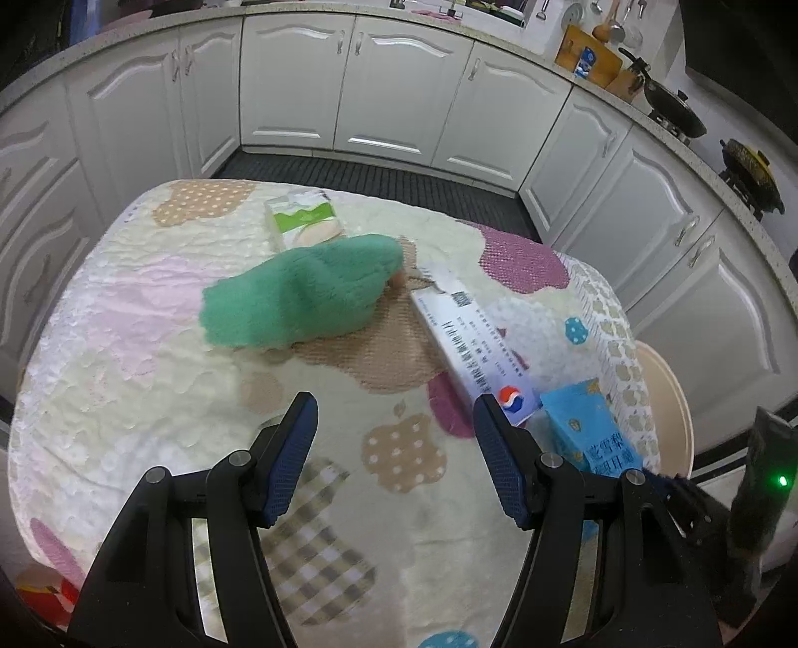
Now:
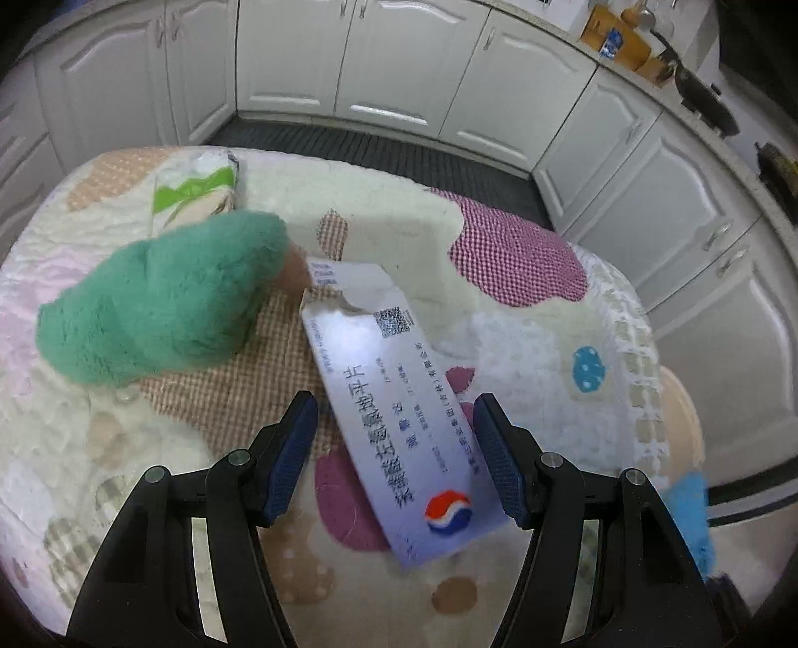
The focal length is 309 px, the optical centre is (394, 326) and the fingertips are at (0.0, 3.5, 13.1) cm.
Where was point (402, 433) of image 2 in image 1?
[478, 355]
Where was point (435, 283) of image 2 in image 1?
[474, 280]
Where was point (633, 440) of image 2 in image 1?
[615, 378]
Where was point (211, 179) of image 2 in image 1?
[317, 211]
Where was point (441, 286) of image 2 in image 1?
[478, 281]
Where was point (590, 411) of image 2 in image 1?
[581, 356]
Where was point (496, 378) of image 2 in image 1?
[519, 334]
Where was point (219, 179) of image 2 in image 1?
[324, 211]
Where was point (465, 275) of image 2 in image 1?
[490, 275]
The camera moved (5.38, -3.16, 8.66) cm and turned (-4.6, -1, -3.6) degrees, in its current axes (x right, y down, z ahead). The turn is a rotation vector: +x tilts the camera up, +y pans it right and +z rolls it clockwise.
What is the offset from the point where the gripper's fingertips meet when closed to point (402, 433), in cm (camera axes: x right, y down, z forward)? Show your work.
In image 1: (478, 355)
Lens distortion: small
Without the rotation = (478, 355) rotated by (4.6, 1, 3.6) degrees = (482, 336)
Disparity in y = 336 - 433 = -97 px
Pixels from centre = 336 - 326 = 10 px
Depth = (focal length * move down - pixels from centre * move ahead) / disparity = (309 * (-3.16) - 10 * 8.66) / (-97) = (-976.44 - 86.6) / (-97) = -1063.04 / (-97) = 11.0 cm
Right of the camera ≈ 0.3 cm
Down from the camera ≈ 4.0 cm
From the fingertips = (right, down, depth) - fingertips = (0.3, 4.0, 11.0) - (0.0, 3.5, 13.1) = (0.3, 0.5, -2.1) cm
If I closed now, would that point be between the fingertips? yes
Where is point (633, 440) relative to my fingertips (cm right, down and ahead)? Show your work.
In image 1: (615, 378)
Lens distortion: too large to triangulate
Estimated depth ≈ 14.6 cm
Right of the camera ≈ 15.7 cm
Down from the camera ≈ 7.5 cm
From the fingertips = (right, down, depth) - fingertips = (15.7, 7.5, 14.6) - (0.0, 3.5, 13.1) = (15.7, 4.0, 1.5) cm
If I closed now, would that point be between the fingertips? no
